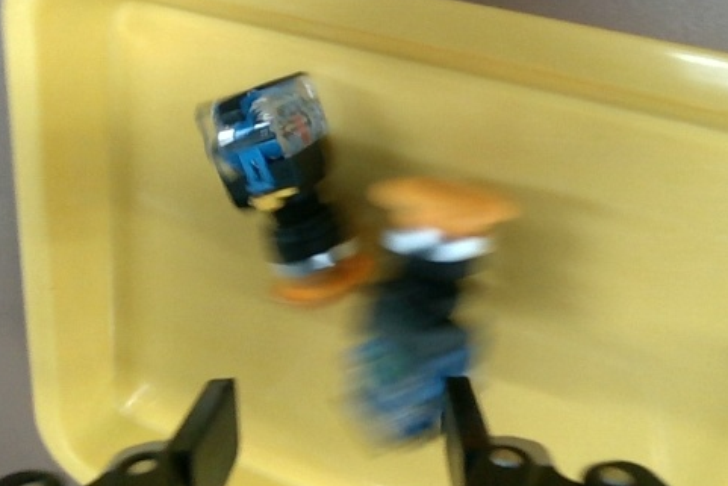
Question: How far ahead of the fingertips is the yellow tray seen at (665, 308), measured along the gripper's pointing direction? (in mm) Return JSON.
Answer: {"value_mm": 37}

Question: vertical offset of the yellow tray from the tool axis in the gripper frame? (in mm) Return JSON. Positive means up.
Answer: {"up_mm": 15}

